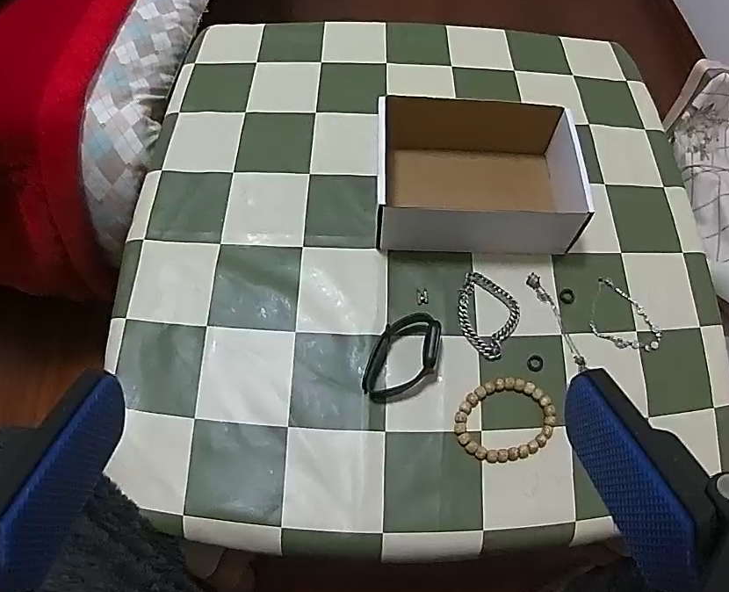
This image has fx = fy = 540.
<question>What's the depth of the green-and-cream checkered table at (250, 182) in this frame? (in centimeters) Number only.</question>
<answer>50.5</answer>
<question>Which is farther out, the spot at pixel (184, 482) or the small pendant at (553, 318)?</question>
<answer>small pendant at (553, 318)</answer>
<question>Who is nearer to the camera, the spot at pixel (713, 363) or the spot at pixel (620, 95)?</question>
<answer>spot at pixel (713, 363)</answer>
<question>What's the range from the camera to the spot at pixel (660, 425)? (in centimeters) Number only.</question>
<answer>41.4</answer>
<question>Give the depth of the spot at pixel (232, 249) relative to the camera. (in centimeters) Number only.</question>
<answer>47.6</answer>
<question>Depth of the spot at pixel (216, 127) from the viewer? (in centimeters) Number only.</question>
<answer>53.2</answer>
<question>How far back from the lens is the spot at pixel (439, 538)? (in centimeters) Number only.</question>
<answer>38.2</answer>
